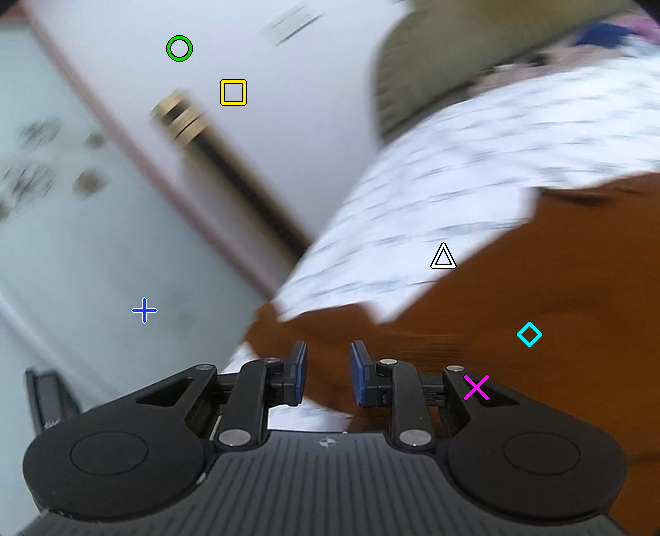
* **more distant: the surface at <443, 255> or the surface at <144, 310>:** The surface at <144, 310>.
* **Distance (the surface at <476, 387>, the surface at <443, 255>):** 22 cm.
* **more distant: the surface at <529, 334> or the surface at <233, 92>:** The surface at <233, 92>.
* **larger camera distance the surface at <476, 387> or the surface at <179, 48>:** The surface at <179, 48>.
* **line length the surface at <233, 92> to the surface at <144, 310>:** 78 cm.
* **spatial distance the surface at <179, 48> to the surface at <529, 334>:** 127 cm.
